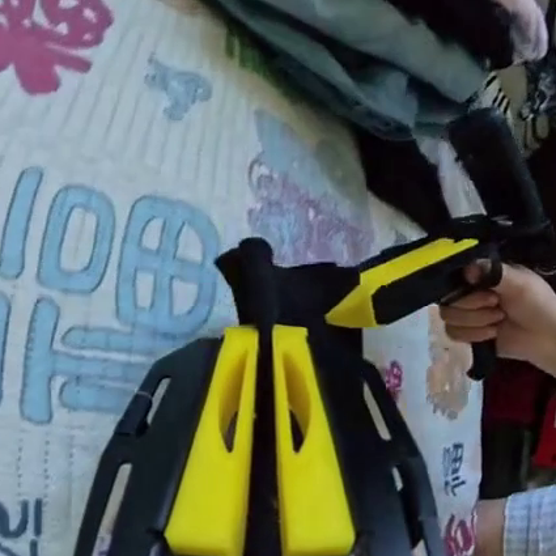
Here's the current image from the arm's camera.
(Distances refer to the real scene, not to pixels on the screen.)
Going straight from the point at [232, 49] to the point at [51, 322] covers 0.23 metres.
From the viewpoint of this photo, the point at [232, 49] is 0.25 metres away.
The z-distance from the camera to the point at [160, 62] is 0.20 metres.
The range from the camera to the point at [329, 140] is 0.30 metres.
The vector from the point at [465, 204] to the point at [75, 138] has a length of 0.39 metres.
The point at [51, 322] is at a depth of 0.13 metres.
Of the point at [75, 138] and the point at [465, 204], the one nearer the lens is the point at [75, 138].
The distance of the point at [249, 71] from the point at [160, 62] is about 0.08 metres.
